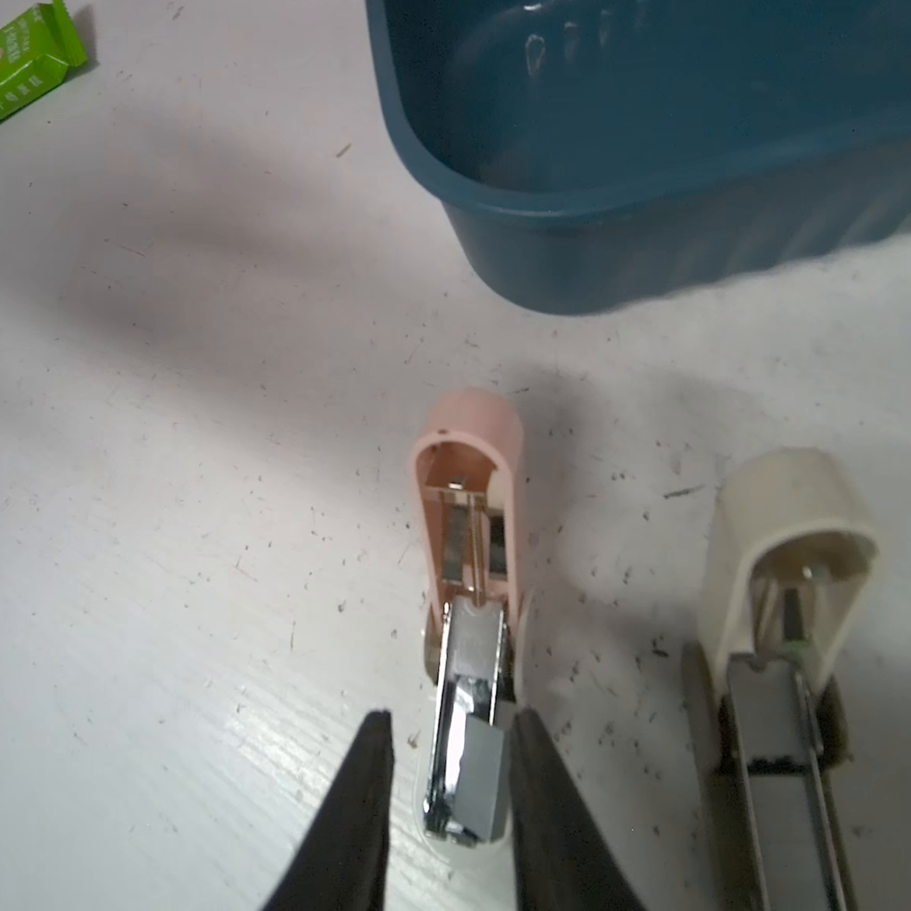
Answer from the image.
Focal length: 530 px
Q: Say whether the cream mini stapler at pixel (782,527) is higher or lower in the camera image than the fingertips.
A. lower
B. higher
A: B. higher
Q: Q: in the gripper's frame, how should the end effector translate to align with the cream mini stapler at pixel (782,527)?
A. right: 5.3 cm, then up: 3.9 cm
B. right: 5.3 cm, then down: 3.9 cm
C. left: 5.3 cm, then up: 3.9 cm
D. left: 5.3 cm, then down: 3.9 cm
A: A. right: 5.3 cm, then up: 3.9 cm
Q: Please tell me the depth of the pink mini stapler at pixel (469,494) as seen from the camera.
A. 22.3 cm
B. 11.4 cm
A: B. 11.4 cm
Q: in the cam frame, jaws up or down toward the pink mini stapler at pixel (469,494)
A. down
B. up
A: B. up
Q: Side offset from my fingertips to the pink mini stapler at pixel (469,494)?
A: Right: 0.6 cm.
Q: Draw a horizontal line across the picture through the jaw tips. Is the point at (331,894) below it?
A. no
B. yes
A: B. yes
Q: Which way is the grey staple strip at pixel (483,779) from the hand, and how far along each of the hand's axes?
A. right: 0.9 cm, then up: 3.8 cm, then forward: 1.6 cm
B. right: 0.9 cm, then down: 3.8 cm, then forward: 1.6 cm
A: B. right: 0.9 cm, then down: 3.8 cm, then forward: 1.6 cm
